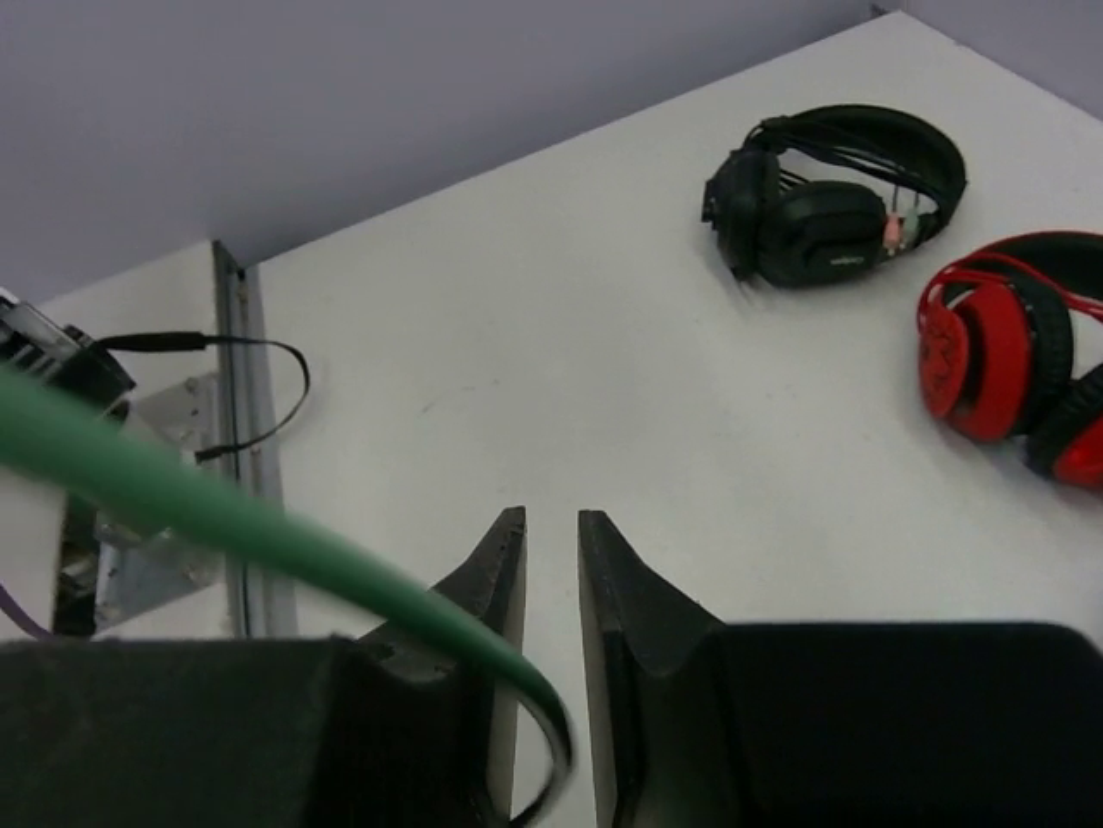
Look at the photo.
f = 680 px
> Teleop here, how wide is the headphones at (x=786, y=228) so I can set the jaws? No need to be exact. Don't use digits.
Nineteen centimetres
